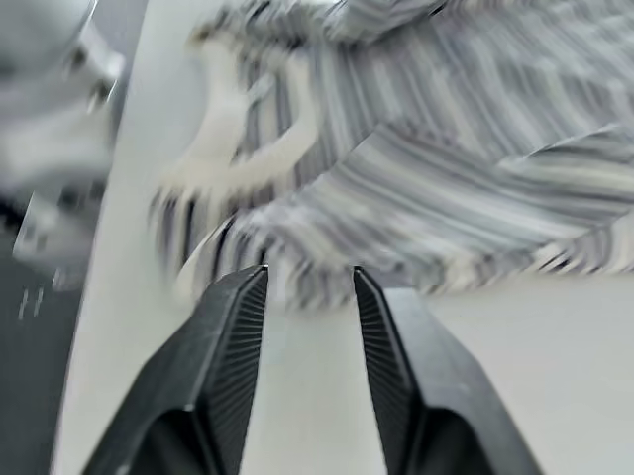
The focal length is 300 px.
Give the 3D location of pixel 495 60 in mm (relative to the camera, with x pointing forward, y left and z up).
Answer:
(216, -129, 139)

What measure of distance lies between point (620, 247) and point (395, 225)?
0.105m

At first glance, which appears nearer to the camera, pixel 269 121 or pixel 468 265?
pixel 468 265

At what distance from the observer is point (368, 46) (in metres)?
0.228

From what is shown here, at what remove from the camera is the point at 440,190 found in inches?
6.44

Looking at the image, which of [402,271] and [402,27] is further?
[402,27]

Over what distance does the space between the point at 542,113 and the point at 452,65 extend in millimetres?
69

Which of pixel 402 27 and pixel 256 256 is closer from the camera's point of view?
pixel 256 256

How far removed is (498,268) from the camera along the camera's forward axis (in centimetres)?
14.3

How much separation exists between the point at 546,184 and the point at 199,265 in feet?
0.593

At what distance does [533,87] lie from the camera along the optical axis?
0.201 metres

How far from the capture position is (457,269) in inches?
5.58

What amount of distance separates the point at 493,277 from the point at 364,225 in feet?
0.217

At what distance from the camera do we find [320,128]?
0.623 ft

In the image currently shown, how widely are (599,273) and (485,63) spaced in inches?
6.43

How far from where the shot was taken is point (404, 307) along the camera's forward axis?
0.069 m

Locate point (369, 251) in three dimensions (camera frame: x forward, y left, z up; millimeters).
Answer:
(146, -25, 1)

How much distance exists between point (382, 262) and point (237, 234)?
7.2cm

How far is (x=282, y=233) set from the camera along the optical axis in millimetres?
146

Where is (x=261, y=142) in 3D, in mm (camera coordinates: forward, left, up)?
(185, 35, 69)

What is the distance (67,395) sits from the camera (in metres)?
0.128
